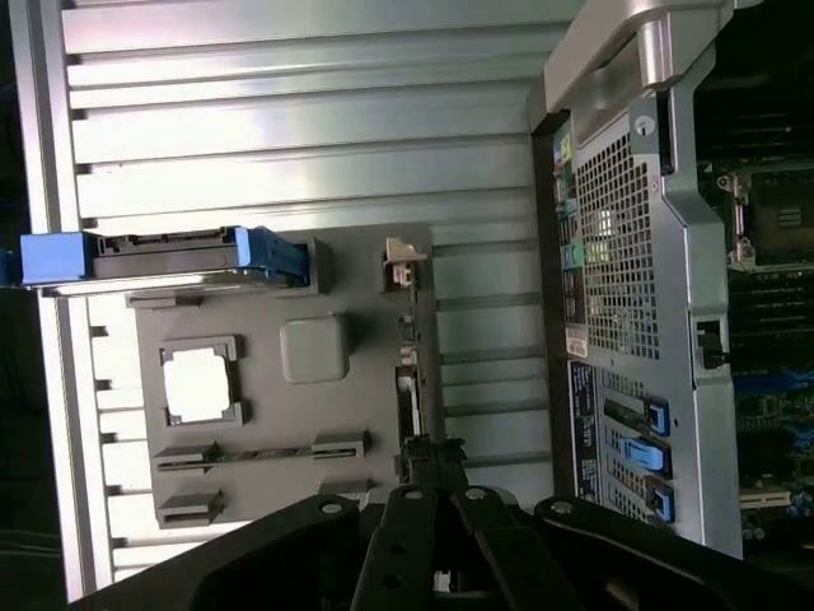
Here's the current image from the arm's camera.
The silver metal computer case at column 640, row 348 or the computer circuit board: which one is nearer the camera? The silver metal computer case
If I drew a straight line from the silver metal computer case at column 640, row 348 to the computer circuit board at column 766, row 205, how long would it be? Approx. 197 mm
